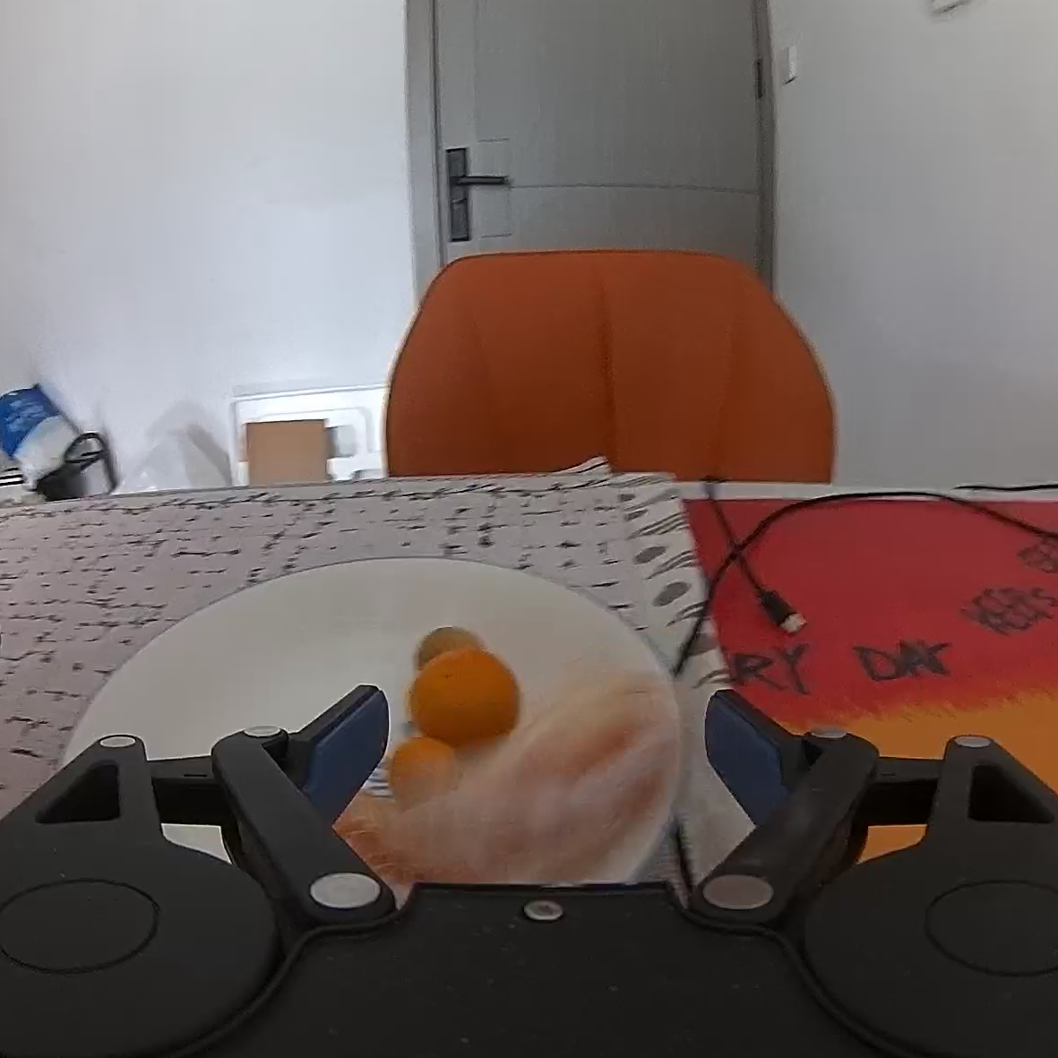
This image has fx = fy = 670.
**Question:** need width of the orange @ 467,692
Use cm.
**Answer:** 3.6 centimeters

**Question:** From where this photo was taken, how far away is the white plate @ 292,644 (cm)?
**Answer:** 26.1 centimeters

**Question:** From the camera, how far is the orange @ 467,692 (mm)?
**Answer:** 211 millimeters

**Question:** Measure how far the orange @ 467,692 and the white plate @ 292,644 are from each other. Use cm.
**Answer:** 9.3 centimeters

